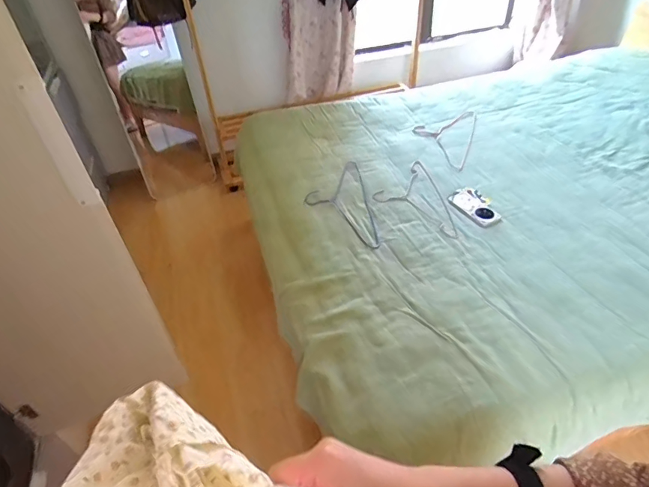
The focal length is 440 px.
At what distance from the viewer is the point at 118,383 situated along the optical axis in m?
1.192

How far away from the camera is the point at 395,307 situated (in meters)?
1.107

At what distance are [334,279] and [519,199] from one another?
0.678m

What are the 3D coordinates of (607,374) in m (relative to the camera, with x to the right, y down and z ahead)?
(0.579, 0.269, 0.906)

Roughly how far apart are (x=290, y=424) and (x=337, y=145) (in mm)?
988

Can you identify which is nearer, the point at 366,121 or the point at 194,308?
the point at 366,121

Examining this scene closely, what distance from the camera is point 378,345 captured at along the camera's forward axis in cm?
99.4

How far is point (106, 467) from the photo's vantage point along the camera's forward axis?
32.0 cm

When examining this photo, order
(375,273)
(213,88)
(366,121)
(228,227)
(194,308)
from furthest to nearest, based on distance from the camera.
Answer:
(213,88)
(228,227)
(194,308)
(366,121)
(375,273)

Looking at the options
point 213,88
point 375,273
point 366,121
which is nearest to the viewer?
point 375,273

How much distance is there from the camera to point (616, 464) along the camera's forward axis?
351 mm

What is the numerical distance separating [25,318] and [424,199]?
1.135 m

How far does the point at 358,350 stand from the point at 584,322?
1.717ft

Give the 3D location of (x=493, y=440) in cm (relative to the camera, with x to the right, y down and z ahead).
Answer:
(32.9, 38.3, 86.1)

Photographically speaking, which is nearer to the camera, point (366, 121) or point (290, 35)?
point (366, 121)

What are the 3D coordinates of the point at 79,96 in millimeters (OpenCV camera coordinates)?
(-1179, -708, 2125)

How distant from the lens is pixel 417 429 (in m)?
0.846

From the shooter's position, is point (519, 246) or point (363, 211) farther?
point (363, 211)

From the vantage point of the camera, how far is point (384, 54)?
2595mm

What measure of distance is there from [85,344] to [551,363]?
1.121 metres

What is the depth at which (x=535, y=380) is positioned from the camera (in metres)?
0.927

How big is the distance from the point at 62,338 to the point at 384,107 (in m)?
1.458

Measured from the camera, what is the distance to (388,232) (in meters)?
1.298
